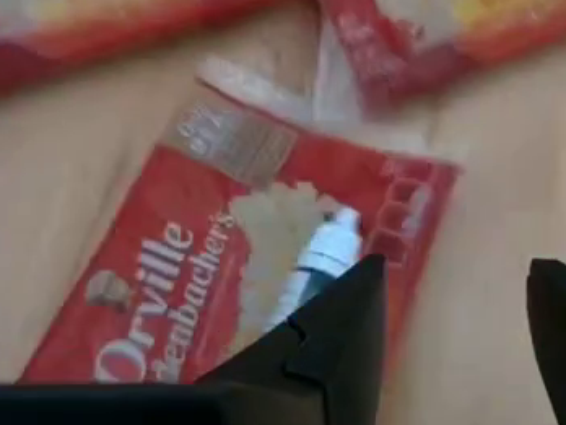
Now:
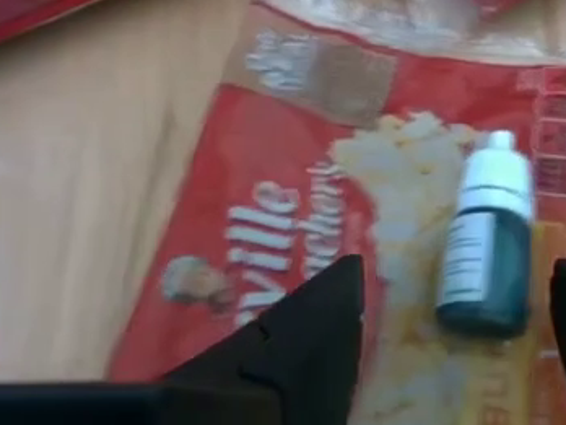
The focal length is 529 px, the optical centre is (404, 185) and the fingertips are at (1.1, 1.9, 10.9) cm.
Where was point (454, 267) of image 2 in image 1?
[279, 308]
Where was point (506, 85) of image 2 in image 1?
[374, 168]
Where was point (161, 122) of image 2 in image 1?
[115, 163]
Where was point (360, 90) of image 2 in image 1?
[263, 158]
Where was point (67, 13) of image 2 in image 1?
[61, 70]
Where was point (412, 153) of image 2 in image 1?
[288, 214]
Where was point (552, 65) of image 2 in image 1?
[411, 158]
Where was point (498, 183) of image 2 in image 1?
[327, 252]
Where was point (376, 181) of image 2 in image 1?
[256, 232]
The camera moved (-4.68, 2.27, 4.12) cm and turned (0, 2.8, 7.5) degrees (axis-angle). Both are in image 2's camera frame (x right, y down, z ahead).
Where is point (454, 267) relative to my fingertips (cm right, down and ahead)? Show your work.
Match in image 1: (279, 308)
Lens distortion: small
With the camera's turn undone = (279, 308) rotated by (0, -2.8, -7.5) degrees = (269, 327)
Disparity in x = 269 - 454 = -185 px
Pixels from centre = 269 - 404 = -135 px
Depth = (focal length * move right - pixels from centre * move ahead) / disparity = (529 * (-4.68) - (-135) * 4.12) / (-185) = (-2475.72 - (-556.2)) / (-185) = -1919.52 / (-185) = 10.4 cm
Right of the camera = (x - centre x) * depth / focal length = (454 - 404) * 10.4 / 529 = 1.0 cm
Down from the camera = (y - centre y) * depth / focal length = (267 - 185) * 10.4 / 529 = 1.6 cm
From the fingertips = (right, down, depth) - fingertips = (1.0, 1.6, 10.4) - (1.1, 1.9, 10.9) = (-0.1, -0.3, -0.5) cm
Between the fingers? yes
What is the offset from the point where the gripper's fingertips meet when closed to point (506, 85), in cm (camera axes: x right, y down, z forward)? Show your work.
Match in image 1: (374, 168)
Lens distortion: small
With the camera's turn undone = (374, 168) rotated by (0, -2.8, -7.5) degrees = (346, 174)
Disparity in x = 346 - 506 = -160 px
Pixels from centre = 346 - 404 = -58 px
Depth = (focal length * move right - pixels from centre * move ahead) / disparity = (529 * (-4.68) - (-58) * 4.12) / (-160) = (-2475.72 - (-238.96)) / (-160) = -2236.76 / (-160) = 14.0 cm
Right of the camera = (x - centre x) * depth / focal length = (506 - 404) * 14.0 / 529 = 2.7 cm
Down from the camera = (y - centre y) * depth / focal length = (85 - 185) * 14.0 / 529 = -2.6 cm
From the fingertips = (right, down, depth) - fingertips = (2.7, -2.6, 14.0) - (1.1, 1.9, 10.9) = (1.6, -4.5, 3.1) cm
Between the fingers? no
